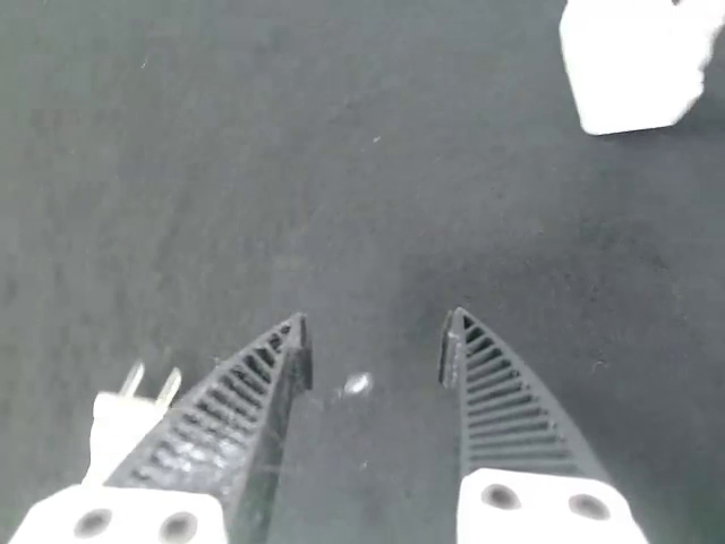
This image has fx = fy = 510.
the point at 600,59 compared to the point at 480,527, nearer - The point at 480,527.
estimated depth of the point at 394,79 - 20 cm.
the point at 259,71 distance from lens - 21 cm.
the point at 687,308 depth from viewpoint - 16 cm.
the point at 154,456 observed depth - 9 cm.
